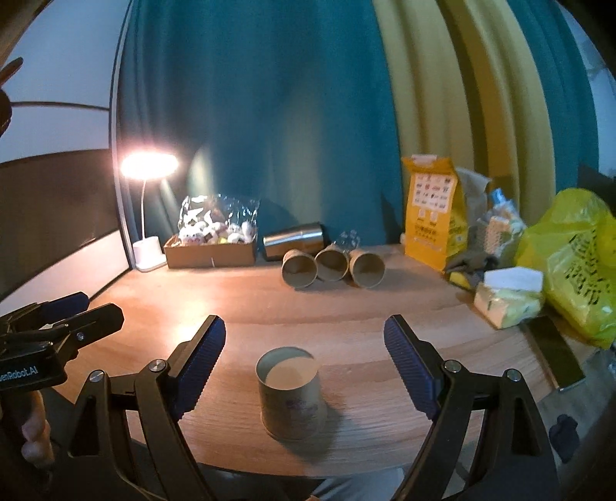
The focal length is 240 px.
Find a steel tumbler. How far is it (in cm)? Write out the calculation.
Location: (295, 239)
Edge pixels: (263, 247), (328, 236)
Size in the image = sqrt((328 - 263)**2 + (247 - 236)**2) = 66 px
Actual size ~ 17.0 cm
Distance = focal length * actual size / size in the image = 240 * 17.0 / 66 = 61.8 cm
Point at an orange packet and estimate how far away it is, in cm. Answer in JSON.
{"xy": [433, 212], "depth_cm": 48.7}
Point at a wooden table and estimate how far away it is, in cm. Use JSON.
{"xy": [385, 308], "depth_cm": 39.7}
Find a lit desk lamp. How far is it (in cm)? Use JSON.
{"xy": [148, 247], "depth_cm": 59.9}
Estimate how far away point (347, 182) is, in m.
0.642
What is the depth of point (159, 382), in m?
0.063
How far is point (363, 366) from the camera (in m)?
0.280
